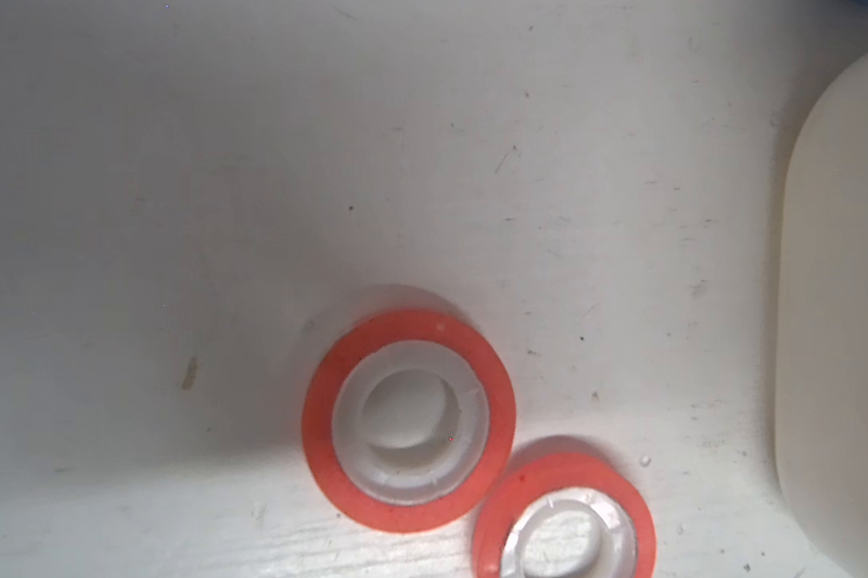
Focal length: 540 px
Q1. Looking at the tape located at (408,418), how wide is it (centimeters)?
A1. Close to 5.3 cm.

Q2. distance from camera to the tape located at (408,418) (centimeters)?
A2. Roughly 14.1 cm.

